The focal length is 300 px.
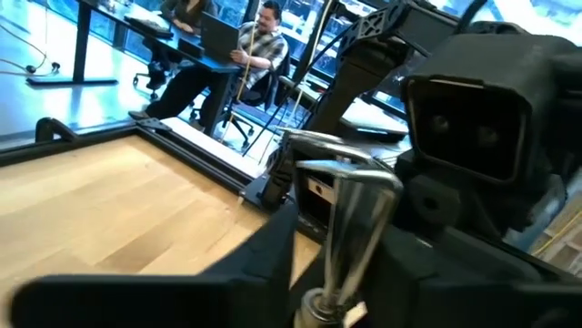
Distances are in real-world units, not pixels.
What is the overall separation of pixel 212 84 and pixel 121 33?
2182 mm

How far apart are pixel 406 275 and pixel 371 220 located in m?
0.02

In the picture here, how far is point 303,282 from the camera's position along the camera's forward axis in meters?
0.11

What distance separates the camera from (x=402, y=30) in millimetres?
336

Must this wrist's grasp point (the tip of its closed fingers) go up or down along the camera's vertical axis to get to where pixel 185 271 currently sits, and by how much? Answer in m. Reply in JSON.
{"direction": "down", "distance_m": 0.136}

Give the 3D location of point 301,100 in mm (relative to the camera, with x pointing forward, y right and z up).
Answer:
(1278, 34, 287)

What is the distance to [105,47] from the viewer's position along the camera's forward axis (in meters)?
3.76

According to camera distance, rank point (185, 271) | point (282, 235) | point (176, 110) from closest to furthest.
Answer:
point (282, 235) < point (185, 271) < point (176, 110)

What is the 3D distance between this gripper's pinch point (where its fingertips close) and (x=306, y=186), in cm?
8.1

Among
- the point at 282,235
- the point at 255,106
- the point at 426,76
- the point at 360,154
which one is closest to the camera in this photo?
the point at 282,235

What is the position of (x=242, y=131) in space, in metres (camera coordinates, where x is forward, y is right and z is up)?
(3.104, -0.541, 0.371)

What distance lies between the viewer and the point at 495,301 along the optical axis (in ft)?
0.13

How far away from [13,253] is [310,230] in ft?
1.54

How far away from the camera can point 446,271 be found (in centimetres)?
6.0

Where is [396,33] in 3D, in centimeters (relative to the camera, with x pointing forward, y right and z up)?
(34.2, 12.1, 15.6)

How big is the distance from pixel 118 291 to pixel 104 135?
70.4 centimetres

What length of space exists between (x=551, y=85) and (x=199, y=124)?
2543 mm

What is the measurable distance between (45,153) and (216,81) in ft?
6.07

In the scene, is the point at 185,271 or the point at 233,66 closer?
the point at 185,271

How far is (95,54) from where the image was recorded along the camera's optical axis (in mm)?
3440

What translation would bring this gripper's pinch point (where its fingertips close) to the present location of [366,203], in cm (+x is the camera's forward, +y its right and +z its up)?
(-3.5, 0.8, 1.0)

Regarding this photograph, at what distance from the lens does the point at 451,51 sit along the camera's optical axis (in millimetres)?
109

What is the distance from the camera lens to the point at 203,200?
594mm

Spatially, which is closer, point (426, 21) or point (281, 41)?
point (426, 21)

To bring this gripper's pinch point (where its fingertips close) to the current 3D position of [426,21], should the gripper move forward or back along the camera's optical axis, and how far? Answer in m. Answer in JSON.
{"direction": "forward", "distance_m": 0.200}

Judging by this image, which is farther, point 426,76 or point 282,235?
point 426,76

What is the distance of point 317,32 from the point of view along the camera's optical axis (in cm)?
123.6
